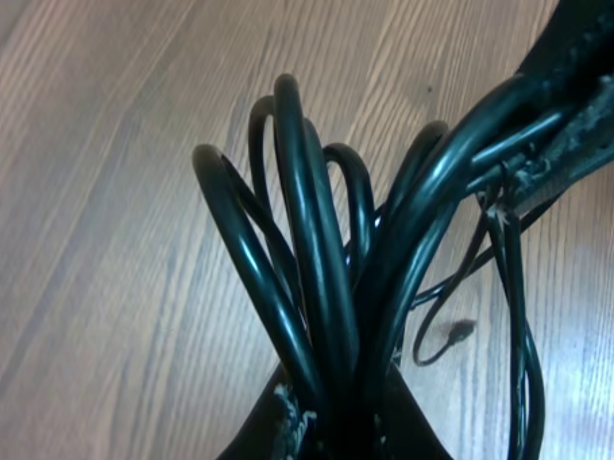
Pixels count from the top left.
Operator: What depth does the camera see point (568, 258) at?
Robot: Approximately 41.0 cm
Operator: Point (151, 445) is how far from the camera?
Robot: Approximately 37.8 cm
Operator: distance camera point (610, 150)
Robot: Approximately 9.6 cm
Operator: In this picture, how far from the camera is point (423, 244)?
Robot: Approximately 8.7 cm
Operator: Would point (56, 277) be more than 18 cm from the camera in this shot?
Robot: Yes
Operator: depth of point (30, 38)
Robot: Approximately 49.1 cm
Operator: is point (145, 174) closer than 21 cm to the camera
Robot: No
